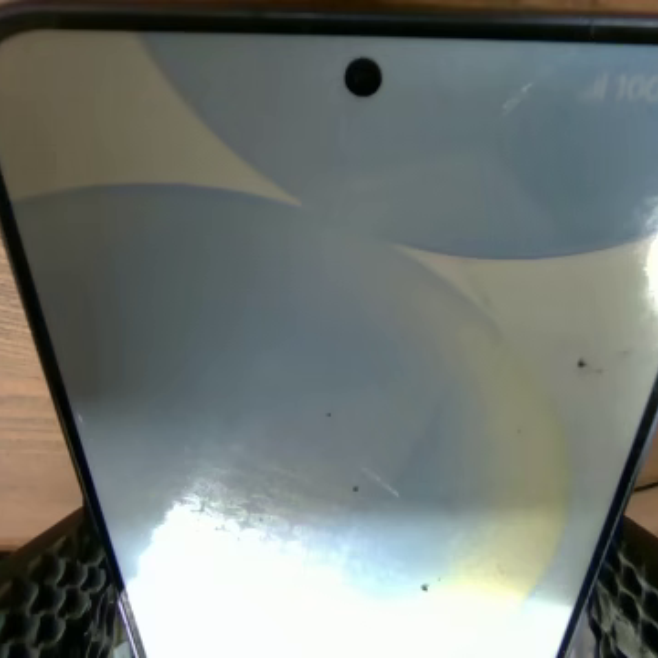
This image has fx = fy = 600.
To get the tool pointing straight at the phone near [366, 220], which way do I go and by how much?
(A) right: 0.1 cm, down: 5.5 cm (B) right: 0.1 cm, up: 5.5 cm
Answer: B
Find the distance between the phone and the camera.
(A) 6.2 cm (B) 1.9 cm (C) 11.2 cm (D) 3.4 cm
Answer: A
